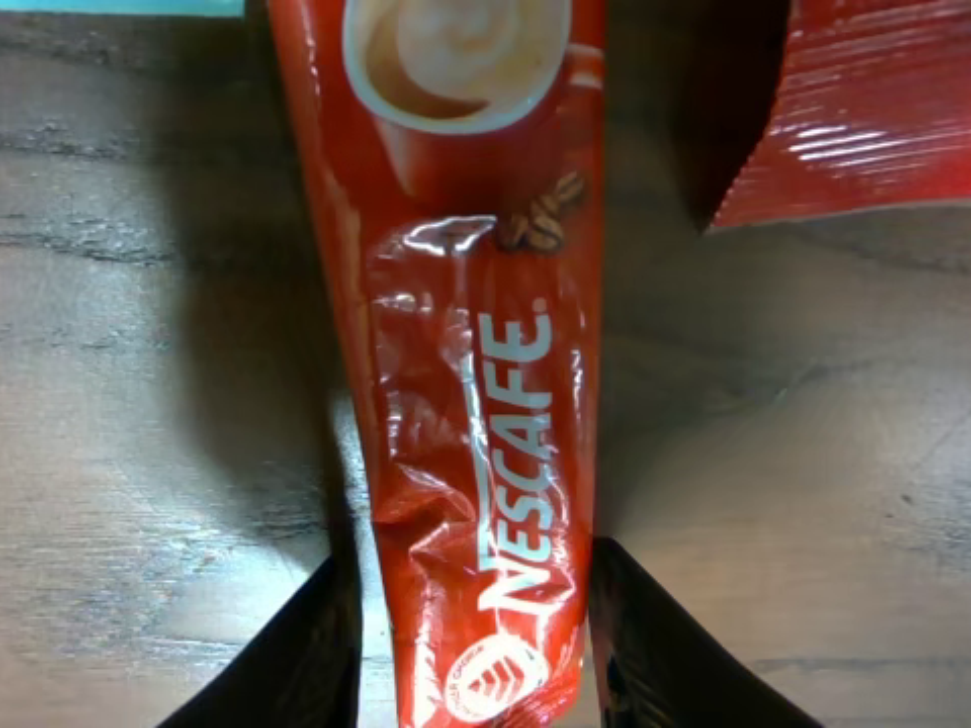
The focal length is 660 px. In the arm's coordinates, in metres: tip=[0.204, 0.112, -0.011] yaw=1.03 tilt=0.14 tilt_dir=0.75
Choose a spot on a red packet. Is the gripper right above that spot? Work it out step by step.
Red packet: at (444, 87)
Spot straight below the gripper: (455, 602)
Offset right in the image: about -0.003 m
Offset up in the image: about 0.069 m
Image right, in the arm's axes = (cos(yaw), sin(yaw)) = (cos(1.03), sin(1.03)) = (0.515, 0.857)
Image up, in the arm's axes = (-sin(yaw), cos(yaw)) = (-0.857, 0.515)
Move = offset right * image right + offset up * image up = -0.003 * (0.515, 0.857) + 0.069 * (-0.857, 0.515) = (-0.061, 0.033) m
Target = tip + move = (0.204, 0.112) + (-0.061, 0.033) = (0.143, 0.145) m
Length of the move = sqrt((-0.061)^2 + 0.033^2) = 0.069 m
Lined up (within 0.02 m)? 0.069 >= 0.02, so no
